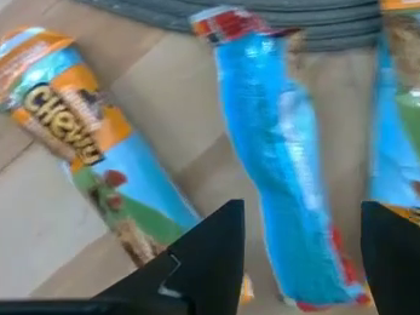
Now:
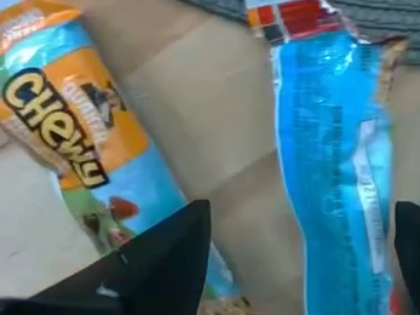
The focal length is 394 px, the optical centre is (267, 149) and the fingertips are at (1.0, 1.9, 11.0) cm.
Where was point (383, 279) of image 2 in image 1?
[320, 215]
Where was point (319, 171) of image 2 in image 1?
[257, 134]
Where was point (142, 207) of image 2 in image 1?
[130, 176]
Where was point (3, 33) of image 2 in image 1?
[20, 61]
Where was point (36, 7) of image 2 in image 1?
[42, 40]
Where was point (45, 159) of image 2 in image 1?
[57, 149]
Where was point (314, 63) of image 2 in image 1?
[241, 56]
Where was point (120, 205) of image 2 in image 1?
[113, 176]
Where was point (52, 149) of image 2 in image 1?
[60, 140]
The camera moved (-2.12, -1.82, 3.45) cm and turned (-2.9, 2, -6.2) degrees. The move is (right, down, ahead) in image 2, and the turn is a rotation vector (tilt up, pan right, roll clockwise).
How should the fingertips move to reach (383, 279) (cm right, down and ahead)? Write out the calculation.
Match in image 1: (320, 215)
Lens distortion: small
Corrected for the turn = (320, 215) rotated by (2.9, -2, 6.2) degrees = (299, 199)
Shift in x = 299 - 383 = -84 px
Pixels from centre = 299 - 267 = 32 px
Depth = (focal length · move right - pixels from centre · move ahead) / shift = (394 · (-2.12) - 32 · 3.45) / (-84) = (-835.28 - 110.4) / (-84) = -945.68 / (-84) = 11.3 cm
Right of the camera = (x - centre x) · depth / focal length = (383 - 267) · 11.3 / 394 = 3.3 cm
Down from the camera = (y - centre y) · depth / focal length = (279 - 149) · 11.3 / 394 = 3.7 cm
From the fingertips = (right, down, depth) - fingertips = (3.3, 3.7, 11.3) - (1.0, 1.9, 11.0) = (2.3, 1.8, 0.3) cm
Between the fingers? no
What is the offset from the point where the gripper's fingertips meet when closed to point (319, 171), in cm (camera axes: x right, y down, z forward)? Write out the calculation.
Match in image 1: (257, 134)
Lens distortion: small
Corrected for the turn = (257, 134) rotated by (2.9, -2, 6.2) degrees = (246, 112)
Shift in x = 246 - 319 = -73 px
Pixels from centre = 246 - 267 = -21 px
Depth = (focal length · move right - pixels from centre · move ahead) / shift = (394 · (-2.12) - (-21) · 3.45) / (-73) = (-835.28 - (-72.45)) / (-73) = -762.83 / (-73) = 10.4 cm
Right of the camera = (x - centre x) · depth / focal length = (319 - 267) · 10.4 / 394 = 1.4 cm
Down from the camera = (y - centre y) · depth / focal length = (171 - 149) · 10.4 / 394 = 0.6 cm
From the fingertips = (right, down, depth) - fingertips = (1.4, 0.6, 10.4) - (1.0, 1.9, 11.0) = (0.4, -1.3, -0.6) cm
Between the fingers? maybe
